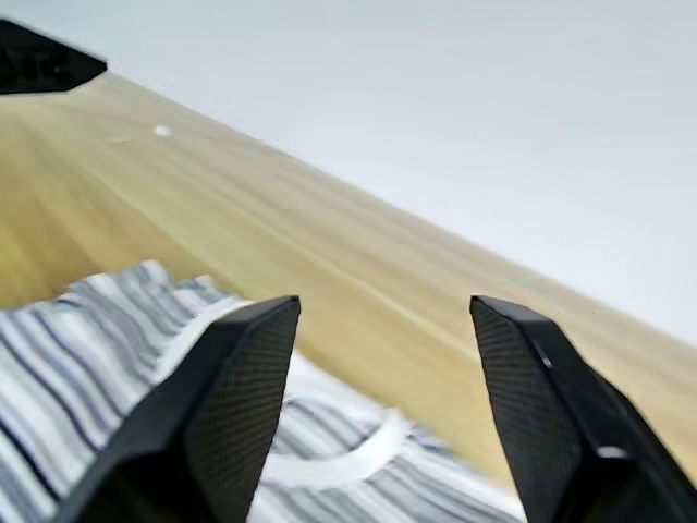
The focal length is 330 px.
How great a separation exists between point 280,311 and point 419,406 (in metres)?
0.223

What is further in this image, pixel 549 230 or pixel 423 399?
pixel 549 230

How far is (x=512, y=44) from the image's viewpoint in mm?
433

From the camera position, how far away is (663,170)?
40.8 cm

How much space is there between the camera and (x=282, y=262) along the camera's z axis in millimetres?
393

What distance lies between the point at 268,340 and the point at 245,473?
28 mm

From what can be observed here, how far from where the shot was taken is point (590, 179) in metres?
0.447

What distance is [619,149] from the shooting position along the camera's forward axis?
0.423 meters

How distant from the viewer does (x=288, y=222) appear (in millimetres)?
470

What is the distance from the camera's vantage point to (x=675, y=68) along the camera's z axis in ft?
1.214

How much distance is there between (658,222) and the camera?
42.7cm

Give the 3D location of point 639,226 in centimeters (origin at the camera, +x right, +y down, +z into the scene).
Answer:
(37.7, -7.3, 43.8)

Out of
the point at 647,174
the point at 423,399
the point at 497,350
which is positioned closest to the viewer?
the point at 497,350

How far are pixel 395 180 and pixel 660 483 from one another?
22.62 inches

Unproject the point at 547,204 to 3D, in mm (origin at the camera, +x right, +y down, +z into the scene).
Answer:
(278, -111, 483)

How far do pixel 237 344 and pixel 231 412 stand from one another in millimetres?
13

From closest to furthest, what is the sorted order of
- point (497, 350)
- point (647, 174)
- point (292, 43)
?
point (497, 350)
point (647, 174)
point (292, 43)

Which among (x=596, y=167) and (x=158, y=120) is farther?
(x=158, y=120)

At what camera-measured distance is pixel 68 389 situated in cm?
20.3

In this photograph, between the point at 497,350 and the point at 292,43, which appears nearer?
the point at 497,350

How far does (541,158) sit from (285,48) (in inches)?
18.11

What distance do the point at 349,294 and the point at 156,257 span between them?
0.207m

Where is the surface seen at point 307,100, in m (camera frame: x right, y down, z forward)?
(-0.087, -0.325, 0.597)
